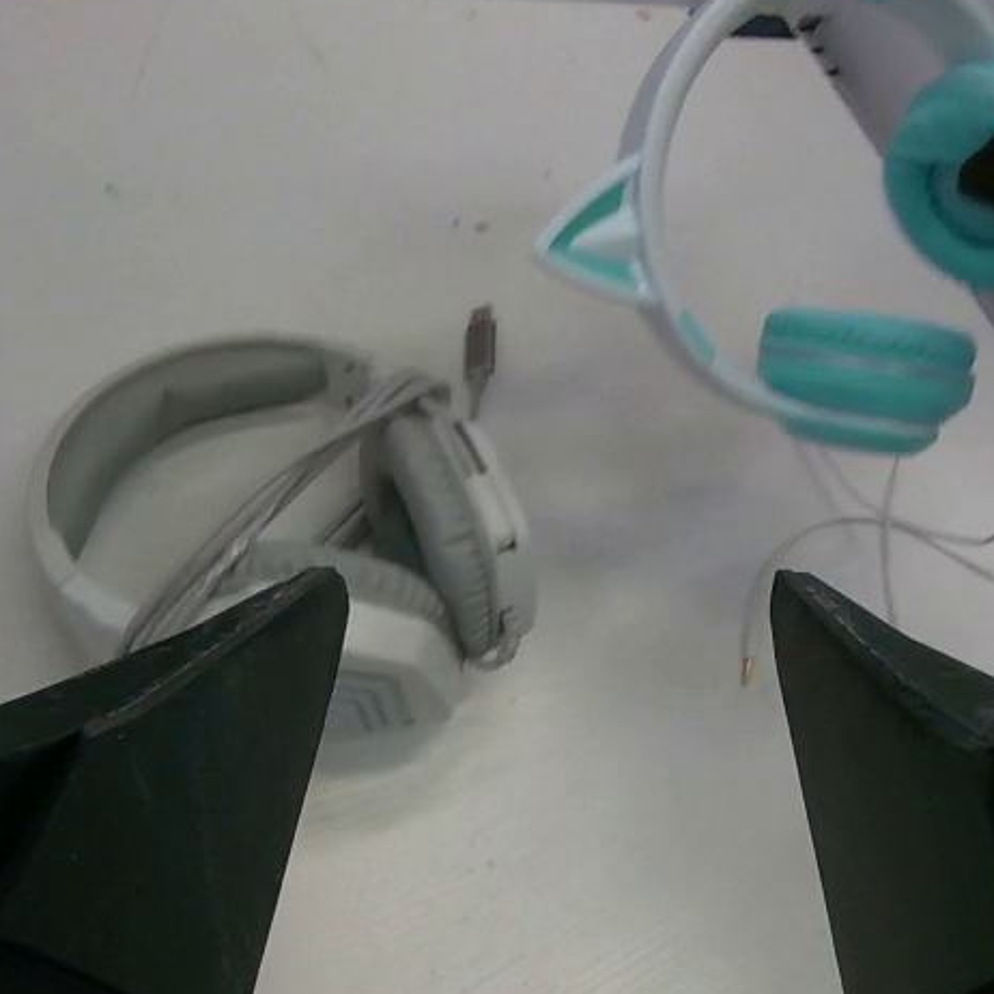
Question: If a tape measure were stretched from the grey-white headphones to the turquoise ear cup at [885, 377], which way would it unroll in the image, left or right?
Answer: right

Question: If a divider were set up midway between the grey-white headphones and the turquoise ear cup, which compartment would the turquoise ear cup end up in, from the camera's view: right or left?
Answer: right

